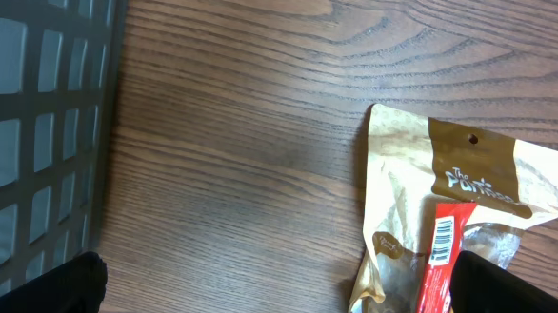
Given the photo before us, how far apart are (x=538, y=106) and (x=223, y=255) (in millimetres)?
269

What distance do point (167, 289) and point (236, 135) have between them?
15.0 centimetres

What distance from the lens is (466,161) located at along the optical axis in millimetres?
220

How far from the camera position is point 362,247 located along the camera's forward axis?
25.5cm

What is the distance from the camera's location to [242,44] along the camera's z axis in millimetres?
224

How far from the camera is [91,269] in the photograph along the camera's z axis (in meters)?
0.083

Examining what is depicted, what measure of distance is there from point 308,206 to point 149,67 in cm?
16.2

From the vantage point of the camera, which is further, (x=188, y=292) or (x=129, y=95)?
(x=188, y=292)

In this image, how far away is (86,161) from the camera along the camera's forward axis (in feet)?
0.670

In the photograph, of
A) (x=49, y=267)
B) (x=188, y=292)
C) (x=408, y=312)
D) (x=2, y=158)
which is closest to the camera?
(x=2, y=158)

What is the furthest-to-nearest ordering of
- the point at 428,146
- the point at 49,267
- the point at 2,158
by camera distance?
the point at 428,146 > the point at 49,267 > the point at 2,158

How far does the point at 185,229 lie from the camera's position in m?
0.253

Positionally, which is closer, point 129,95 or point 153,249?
point 129,95

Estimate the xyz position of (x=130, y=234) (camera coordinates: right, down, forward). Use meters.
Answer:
(-0.124, 0.065, 0.254)

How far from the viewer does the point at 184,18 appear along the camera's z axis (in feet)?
0.723

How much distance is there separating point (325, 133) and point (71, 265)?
0.618 feet

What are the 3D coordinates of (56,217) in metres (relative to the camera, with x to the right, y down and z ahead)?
(-0.131, 0.036, 0.177)

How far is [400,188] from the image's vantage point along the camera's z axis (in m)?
0.213

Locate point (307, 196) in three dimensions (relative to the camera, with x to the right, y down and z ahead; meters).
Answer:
(0.022, 0.032, 0.246)

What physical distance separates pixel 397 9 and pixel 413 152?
10.1 centimetres

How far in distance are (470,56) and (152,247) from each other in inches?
11.35

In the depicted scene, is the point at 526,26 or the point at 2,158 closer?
the point at 2,158

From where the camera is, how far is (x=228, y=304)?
26.7cm
